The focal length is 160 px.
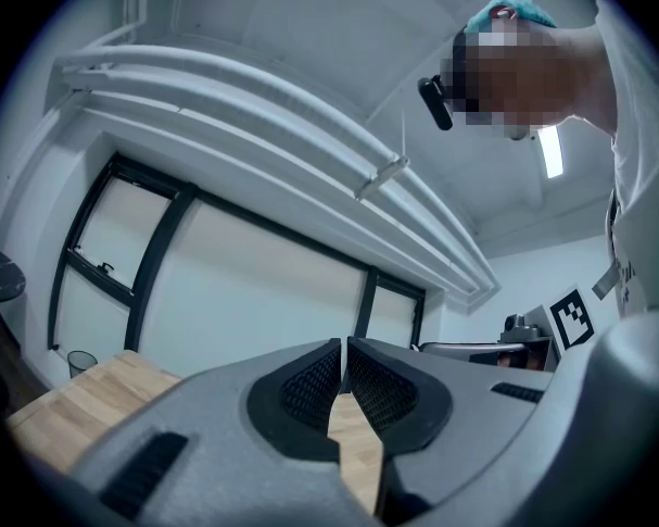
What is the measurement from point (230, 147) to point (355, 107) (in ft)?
4.230

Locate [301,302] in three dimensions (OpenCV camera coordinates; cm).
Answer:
(-22.0, 30.6, 125.5)

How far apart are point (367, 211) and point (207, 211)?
3.832ft

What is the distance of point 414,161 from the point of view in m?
1.626

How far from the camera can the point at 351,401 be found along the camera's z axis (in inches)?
32.30

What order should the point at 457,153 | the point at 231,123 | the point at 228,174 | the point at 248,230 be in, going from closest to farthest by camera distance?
1. the point at 231,123
2. the point at 228,174
3. the point at 248,230
4. the point at 457,153

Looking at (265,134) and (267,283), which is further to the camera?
(267,283)

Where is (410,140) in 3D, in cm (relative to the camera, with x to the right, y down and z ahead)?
(91.0, -138.4, 145.4)

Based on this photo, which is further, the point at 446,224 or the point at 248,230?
the point at 248,230

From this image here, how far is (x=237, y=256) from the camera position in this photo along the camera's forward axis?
3.550 ft

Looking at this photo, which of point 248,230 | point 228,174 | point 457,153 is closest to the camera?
point 228,174

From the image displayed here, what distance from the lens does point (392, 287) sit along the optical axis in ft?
5.350

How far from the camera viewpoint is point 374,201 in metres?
0.977

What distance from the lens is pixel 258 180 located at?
0.898 m

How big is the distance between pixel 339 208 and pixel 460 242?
102.4cm

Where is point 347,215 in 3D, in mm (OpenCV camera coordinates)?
(135, -353, 1173)

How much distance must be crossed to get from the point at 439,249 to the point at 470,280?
44.35 inches

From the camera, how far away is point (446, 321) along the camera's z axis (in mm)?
1674

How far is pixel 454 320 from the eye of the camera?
1.808 m

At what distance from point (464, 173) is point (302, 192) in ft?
6.876

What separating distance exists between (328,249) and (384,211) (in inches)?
22.09

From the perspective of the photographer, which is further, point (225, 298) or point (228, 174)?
point (225, 298)

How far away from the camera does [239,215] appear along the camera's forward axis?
108.7 centimetres
